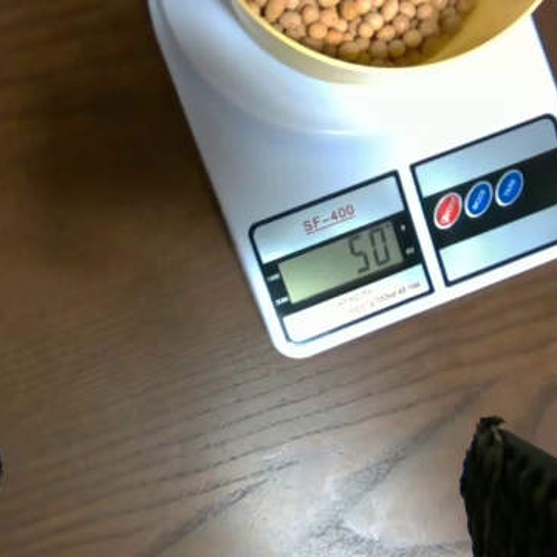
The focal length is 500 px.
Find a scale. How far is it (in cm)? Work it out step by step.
Pixel: (248, 140)
Edges: (212, 185), (547, 59)
Span in pixels = √((547 - 212)² + (185 - 59)²) = 358 px
True span ≈ 15.2 cm
Depth = focal length × true span / span in pixels = 500 × 15.2 / 358 = 21.2 cm
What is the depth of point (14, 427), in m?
0.225
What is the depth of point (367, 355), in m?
0.233
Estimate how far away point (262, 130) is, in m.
0.204
